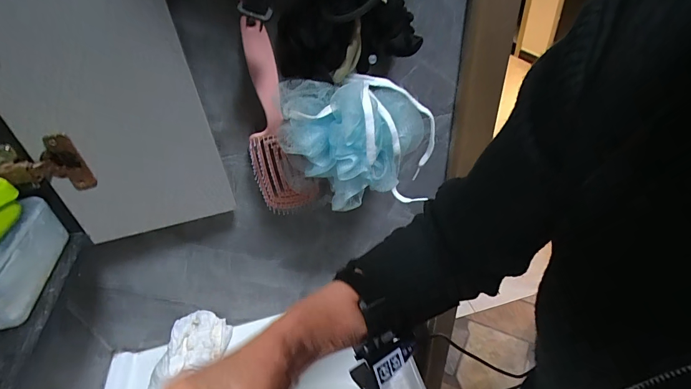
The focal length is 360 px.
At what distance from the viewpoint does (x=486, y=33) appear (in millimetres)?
421

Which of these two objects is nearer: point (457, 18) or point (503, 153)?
point (503, 153)

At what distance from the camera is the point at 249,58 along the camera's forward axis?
0.353 m

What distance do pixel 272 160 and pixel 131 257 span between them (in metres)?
0.255

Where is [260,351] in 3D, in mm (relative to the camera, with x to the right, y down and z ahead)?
(-61, 113, 255)

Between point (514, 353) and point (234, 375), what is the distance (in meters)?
1.388

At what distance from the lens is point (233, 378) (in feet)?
0.781

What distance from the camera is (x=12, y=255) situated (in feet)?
1.041

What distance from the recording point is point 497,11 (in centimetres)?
40.5

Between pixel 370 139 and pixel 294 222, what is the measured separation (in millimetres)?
238

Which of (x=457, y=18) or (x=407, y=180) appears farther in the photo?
(x=407, y=180)

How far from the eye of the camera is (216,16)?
326mm

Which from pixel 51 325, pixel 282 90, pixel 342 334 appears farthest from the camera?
pixel 51 325

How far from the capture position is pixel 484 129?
51.1 centimetres

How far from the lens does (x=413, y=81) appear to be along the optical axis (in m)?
0.446

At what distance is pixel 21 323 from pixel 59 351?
0.225 metres

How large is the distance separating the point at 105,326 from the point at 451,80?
0.626m

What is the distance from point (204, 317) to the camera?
564 millimetres

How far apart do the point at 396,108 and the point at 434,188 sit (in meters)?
0.236

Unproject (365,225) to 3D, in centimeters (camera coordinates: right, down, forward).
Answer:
(3.2, 5.0, 57.1)

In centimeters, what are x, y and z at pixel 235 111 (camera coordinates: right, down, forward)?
(-12.3, -9.2, 39.6)

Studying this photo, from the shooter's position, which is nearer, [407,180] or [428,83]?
[428,83]

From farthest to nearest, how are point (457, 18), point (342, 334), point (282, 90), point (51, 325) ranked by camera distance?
1. point (51, 325)
2. point (457, 18)
3. point (282, 90)
4. point (342, 334)
